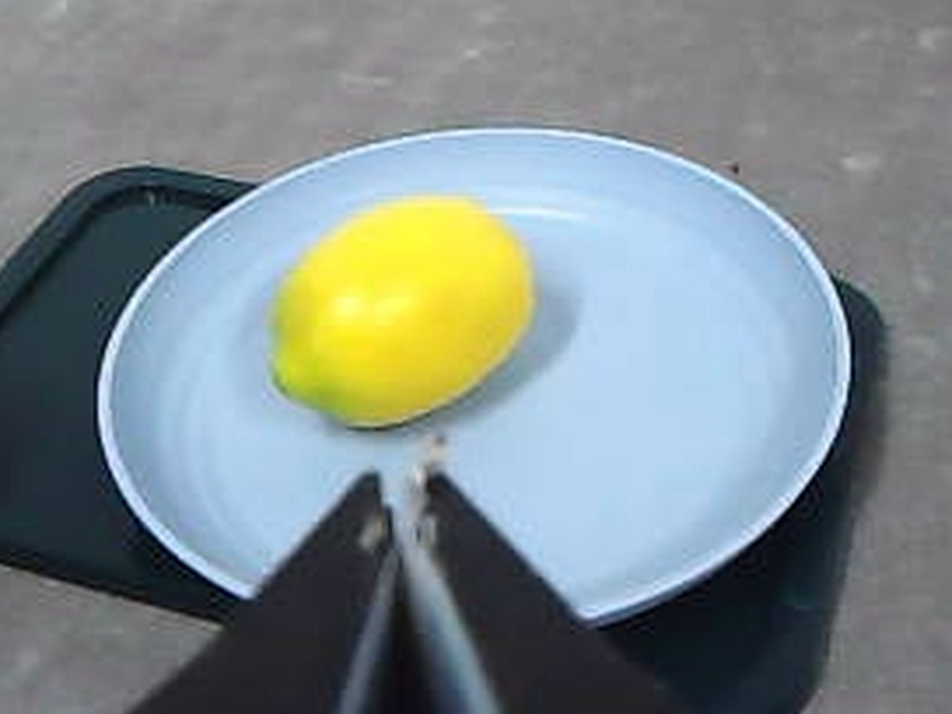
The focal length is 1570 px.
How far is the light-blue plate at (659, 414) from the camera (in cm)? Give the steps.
Physical span ~ 19.6 cm
Opposite edges: (109, 341), (846, 393)
Apparent span = sqrt((846 - 109)**2 + (393 - 341)**2) = 739 px
Distance = focal length * physical span / apparent span = 1570 * 19.6 / 739 = 41.6 cm
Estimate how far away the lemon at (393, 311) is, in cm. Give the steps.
Physical span ~ 7.4 cm
Opposite edges: (274, 371), (522, 248)
Apparent span = sqrt((522 - 274)**2 + (371 - 248)**2) = 277 px
Distance = focal length * physical span / apparent span = 1570 * 7.4 / 277 = 41.9 cm
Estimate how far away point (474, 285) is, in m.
0.410
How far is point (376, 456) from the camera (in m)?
0.421
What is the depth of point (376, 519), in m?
0.116
